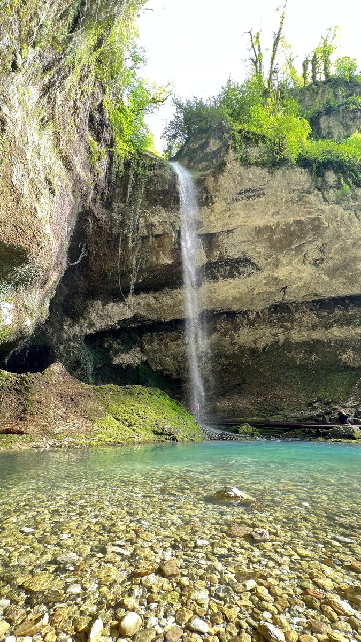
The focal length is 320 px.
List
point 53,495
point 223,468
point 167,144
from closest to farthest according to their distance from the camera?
point 53,495 < point 223,468 < point 167,144

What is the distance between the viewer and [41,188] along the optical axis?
266 inches

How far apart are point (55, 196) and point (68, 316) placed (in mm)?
6846

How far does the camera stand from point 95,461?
468 centimetres

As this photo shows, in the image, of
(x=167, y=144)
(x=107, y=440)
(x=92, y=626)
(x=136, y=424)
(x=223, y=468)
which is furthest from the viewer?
(x=167, y=144)

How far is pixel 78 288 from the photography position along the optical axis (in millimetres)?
13148

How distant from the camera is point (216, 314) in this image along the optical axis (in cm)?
1544

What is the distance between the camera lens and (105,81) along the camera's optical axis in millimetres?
9391

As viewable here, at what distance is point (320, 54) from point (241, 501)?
22.0 m

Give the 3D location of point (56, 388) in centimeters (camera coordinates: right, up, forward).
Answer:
(-334, -181, 849)

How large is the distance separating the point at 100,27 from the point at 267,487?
1001cm

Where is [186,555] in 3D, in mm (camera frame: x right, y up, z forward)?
(32, -1287, 1731)

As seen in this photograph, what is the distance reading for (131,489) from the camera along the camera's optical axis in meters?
3.07

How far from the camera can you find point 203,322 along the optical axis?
50.6 ft

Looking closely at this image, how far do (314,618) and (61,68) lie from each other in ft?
29.8

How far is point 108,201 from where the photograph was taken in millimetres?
11883

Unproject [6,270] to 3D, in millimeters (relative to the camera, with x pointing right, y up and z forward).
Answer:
(-3891, 1128, 7039)

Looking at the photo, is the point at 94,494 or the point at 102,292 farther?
the point at 102,292

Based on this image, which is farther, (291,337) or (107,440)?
(291,337)

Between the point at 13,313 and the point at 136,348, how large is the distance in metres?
7.73

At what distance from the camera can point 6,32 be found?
4.93m

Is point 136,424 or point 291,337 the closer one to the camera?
point 136,424

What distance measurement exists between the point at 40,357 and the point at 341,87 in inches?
734
